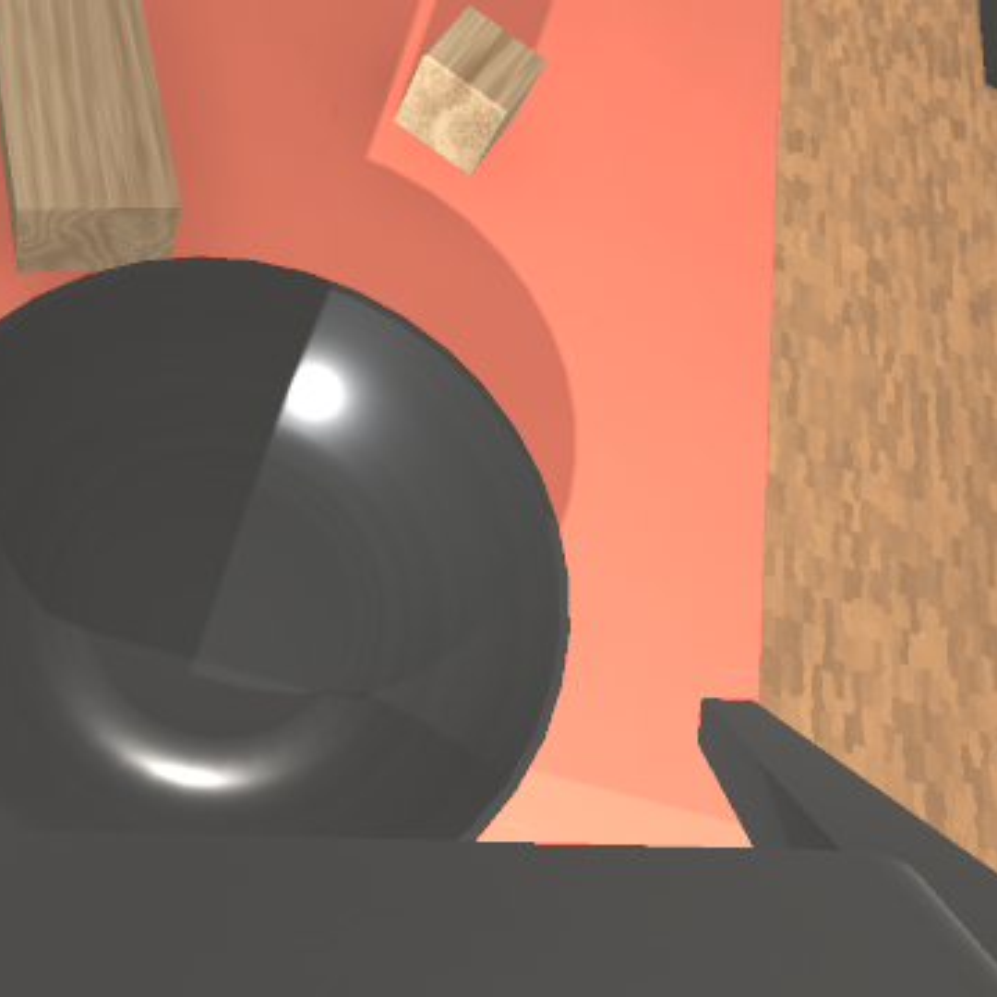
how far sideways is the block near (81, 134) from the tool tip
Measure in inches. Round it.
Should be 3 inches left.
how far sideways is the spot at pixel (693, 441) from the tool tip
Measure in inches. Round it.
Should be 5 inches right.
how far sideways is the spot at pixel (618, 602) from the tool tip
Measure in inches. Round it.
Should be 3 inches right.
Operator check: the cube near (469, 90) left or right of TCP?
Right for the cube near (469, 90).
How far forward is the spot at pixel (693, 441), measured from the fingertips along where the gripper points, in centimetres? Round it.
Close to 25 centimetres.
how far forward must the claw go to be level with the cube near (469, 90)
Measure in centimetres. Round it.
I'd say 26 centimetres.
